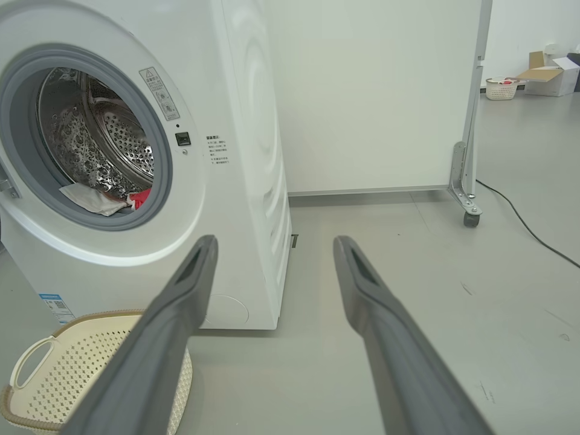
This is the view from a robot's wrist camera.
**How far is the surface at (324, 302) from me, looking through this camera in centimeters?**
72 cm

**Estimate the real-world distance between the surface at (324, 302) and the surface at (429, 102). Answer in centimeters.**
67 cm

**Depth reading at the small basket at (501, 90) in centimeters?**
251 cm

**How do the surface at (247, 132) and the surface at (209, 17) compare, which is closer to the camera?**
The surface at (209, 17)

